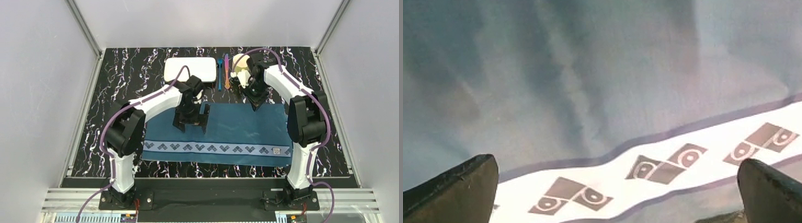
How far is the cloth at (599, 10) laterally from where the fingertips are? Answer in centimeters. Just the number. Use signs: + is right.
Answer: -0.6
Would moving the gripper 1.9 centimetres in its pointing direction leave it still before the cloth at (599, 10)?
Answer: Yep
